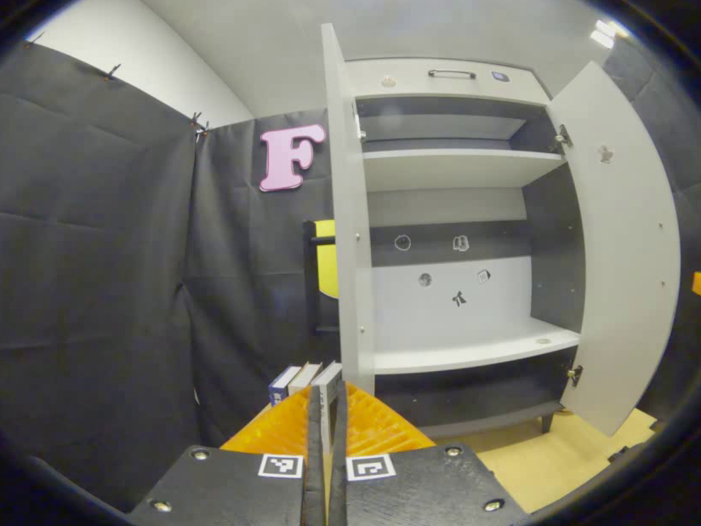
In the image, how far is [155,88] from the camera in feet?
3.130

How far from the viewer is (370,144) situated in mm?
760

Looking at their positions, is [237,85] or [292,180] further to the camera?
[237,85]

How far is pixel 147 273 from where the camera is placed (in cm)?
73.7

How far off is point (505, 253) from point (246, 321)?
3.169 ft

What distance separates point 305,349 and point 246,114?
2460 millimetres

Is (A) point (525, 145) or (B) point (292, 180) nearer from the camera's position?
(A) point (525, 145)

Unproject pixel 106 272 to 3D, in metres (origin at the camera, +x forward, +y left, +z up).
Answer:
(0.569, 0.721, -0.045)

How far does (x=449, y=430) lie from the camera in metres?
0.530

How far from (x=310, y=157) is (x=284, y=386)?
0.944 m

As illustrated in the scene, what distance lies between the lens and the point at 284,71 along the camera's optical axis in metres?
1.729

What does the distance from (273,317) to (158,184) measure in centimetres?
74.1

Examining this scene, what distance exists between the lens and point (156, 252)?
78.7cm

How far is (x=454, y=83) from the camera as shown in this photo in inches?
18.30

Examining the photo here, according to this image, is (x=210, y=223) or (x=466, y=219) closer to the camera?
(x=466, y=219)

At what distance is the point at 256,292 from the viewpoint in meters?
1.008

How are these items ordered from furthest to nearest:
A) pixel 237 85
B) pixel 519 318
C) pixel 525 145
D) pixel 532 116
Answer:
pixel 237 85, pixel 519 318, pixel 525 145, pixel 532 116

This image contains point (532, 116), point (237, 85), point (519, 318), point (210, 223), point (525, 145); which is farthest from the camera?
point (237, 85)

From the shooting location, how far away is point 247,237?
3.319 ft

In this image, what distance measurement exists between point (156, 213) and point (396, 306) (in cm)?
89.7

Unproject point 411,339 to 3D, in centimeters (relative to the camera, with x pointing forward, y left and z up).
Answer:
(72.3, -17.3, -24.2)

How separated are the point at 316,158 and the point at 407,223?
54.8 centimetres

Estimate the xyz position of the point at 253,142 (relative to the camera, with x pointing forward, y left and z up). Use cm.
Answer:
(103.1, 42.0, 60.1)
